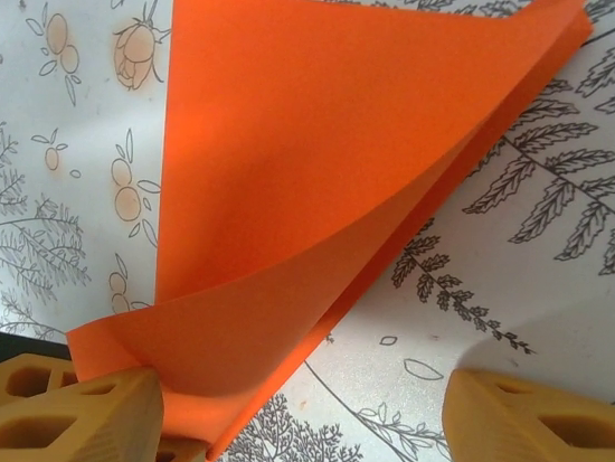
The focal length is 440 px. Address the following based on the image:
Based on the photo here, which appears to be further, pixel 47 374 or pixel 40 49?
pixel 40 49

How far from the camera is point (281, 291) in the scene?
3.45 inches

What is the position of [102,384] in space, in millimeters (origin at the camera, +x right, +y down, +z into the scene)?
(-38, 29, 82)

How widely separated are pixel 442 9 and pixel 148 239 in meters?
0.10

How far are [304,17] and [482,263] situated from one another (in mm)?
62

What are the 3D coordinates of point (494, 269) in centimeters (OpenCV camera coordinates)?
(3.6, 0.7, 8.4)

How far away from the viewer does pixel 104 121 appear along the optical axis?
137mm

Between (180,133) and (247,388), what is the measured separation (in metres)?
0.07

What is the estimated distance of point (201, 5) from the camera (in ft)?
0.34

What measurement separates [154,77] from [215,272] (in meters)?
0.06

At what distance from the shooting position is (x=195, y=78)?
4.30 inches

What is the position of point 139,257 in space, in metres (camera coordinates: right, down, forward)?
(-0.054, 0.009, 0.140)

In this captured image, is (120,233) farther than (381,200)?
Yes

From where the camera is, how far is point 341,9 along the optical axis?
88 millimetres

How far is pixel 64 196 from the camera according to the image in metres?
0.16

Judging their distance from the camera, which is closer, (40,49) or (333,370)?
(333,370)

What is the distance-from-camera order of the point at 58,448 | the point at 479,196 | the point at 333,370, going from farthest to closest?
the point at 333,370
the point at 479,196
the point at 58,448

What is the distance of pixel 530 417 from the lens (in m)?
0.07

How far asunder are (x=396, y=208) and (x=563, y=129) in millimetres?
31

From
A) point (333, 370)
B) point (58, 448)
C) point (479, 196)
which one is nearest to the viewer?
point (58, 448)

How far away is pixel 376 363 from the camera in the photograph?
10.2 cm

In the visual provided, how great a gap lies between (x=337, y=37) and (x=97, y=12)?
0.275 feet

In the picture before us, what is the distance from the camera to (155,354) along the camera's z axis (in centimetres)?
9.3
